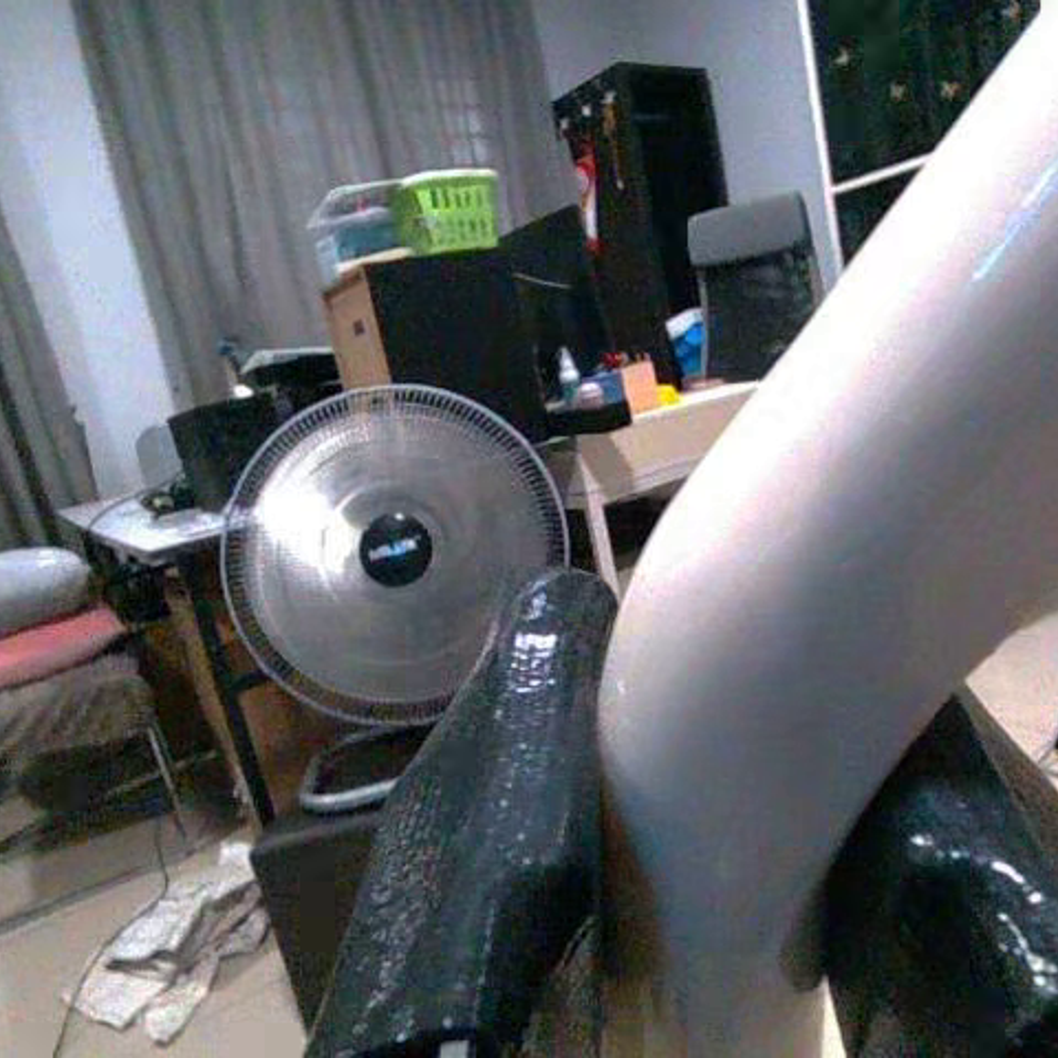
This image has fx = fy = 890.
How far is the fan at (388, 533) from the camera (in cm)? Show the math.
True span ≈ 41.3 cm
Edge pixels: (271, 675), (490, 412)
Span in the image = √((490 - 271)² + (675 - 412)²) = 342 px
Distance from the camera = focal length × true span / span in the image = 890 × 41.3 / 342 = 107.5 cm
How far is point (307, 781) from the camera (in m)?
1.12
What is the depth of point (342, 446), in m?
1.09
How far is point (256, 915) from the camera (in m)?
1.28
